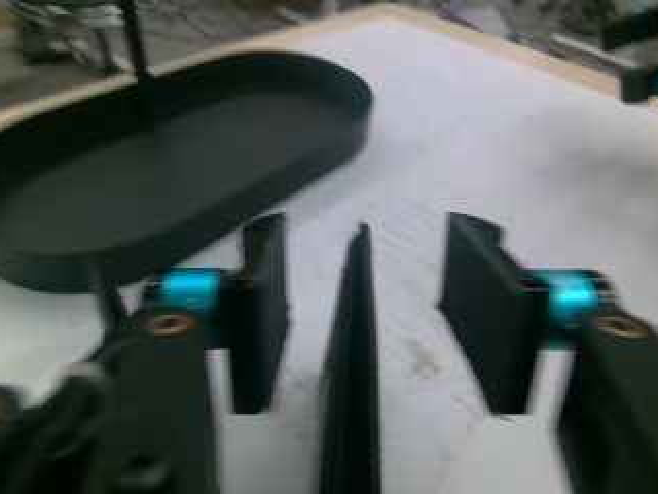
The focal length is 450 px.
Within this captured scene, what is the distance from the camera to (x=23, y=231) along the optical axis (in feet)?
0.85

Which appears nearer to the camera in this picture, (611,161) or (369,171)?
(369,171)

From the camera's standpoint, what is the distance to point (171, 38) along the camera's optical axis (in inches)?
82.07

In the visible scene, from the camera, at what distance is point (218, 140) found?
34.1 centimetres

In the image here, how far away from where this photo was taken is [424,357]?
0.725 ft

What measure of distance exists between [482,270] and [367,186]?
0.23 metres

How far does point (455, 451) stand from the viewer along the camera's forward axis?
18.9cm

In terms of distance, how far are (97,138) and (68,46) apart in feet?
6.20

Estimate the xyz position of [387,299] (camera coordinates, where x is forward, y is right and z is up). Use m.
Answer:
(0.245, 0.032, -0.029)

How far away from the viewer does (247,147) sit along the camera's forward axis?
13.31 inches

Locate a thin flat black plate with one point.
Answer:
(352,361)

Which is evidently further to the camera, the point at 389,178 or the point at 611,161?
the point at 611,161

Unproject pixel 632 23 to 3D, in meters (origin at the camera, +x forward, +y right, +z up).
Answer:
(0.326, 0.223, 0.164)

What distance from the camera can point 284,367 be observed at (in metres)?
0.21

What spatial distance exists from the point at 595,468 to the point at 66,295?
239 millimetres

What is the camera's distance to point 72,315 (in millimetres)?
220

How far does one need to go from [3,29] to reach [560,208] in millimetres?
2474

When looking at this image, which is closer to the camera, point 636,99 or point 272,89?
point 636,99
